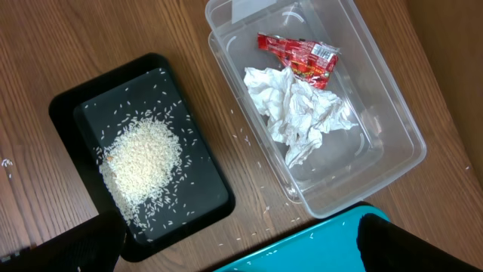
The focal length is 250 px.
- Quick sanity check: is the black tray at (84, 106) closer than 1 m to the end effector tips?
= yes
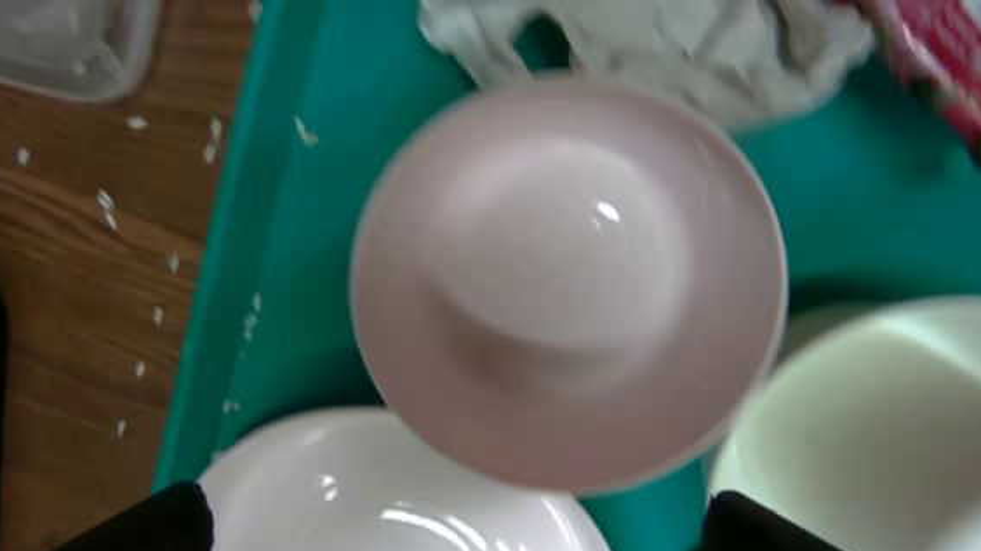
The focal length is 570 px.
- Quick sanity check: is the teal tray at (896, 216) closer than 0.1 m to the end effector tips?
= no
